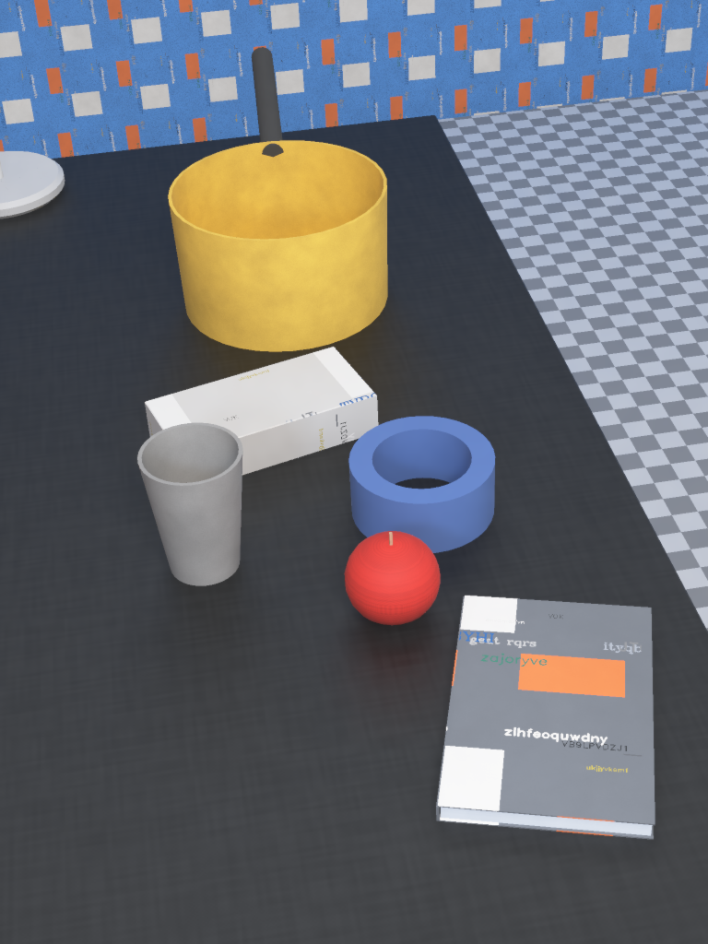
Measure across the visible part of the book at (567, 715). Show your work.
Actual size ≈ 13.1 cm
Opposite edges: (449, 706), (653, 723)
Size in the image = sqrt((653 - 449)^2 + (723 - 706)^2) = 205 px
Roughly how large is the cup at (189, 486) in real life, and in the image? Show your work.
Actual size ≈ 11.8 cm
Opposite edges: (189, 423), (189, 584)
Size in the image = 584 - 423 = 161 px
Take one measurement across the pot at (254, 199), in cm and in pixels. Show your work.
Actual size ≈ 20.2 cm
Opposite edges: (169, 199), (386, 199)
Size in the image = 386 - 169 = 217 px
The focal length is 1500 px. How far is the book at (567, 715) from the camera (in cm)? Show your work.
Distance from the camera = focal length * actual size / size in the image = 1500 * 13.1 / 205 = 95.9 cm
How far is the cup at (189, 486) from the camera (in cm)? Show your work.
Distance from the camera = focal length * actual size / size in the image = 1500 * 11.8 / 161 = 109.9 cm
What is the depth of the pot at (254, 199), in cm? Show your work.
Distance from the camera = focal length * actual size / size in the image = 1500 * 20.2 / 217 = 139.6 cm
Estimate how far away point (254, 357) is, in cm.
135.3
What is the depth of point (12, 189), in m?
1.605
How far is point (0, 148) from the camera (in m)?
3.614
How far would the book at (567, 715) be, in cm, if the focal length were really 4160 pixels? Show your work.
Distance from the camera = focal length * actual size / size in the image = 4160 * 13.1 / 205 = 265.8 cm
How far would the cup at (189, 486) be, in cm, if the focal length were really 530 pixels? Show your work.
Distance from the camera = focal length * actual size / size in the image = 530 * 11.8 / 161 = 38.8 cm
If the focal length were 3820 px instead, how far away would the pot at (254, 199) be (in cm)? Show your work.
Distance from the camera = focal length * actual size / size in the image = 3820 * 20.2 / 217 = 355.6 cm
